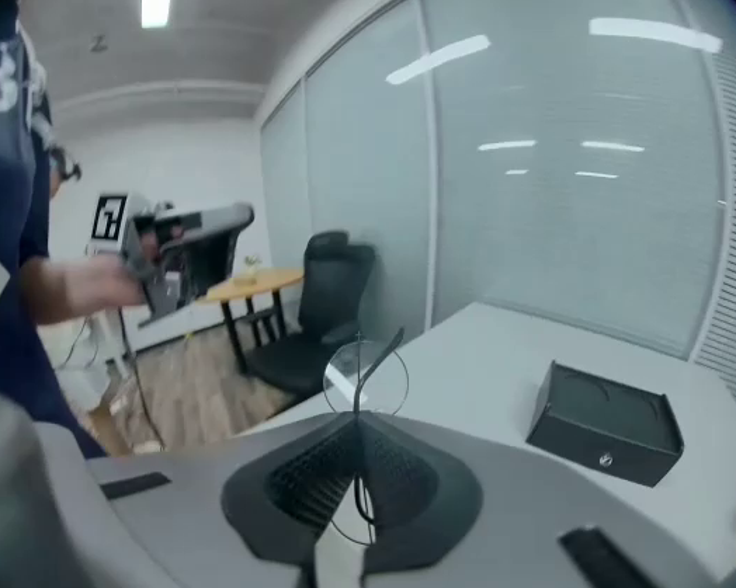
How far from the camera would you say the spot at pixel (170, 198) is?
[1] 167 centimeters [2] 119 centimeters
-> 1
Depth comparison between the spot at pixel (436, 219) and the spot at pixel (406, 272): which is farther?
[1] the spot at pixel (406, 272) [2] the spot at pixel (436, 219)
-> 1
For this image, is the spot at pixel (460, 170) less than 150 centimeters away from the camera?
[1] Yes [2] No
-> 1
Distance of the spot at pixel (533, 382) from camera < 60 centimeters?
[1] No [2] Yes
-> 2
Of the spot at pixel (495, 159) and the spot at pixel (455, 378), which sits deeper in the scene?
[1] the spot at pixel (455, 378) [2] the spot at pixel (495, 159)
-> 2
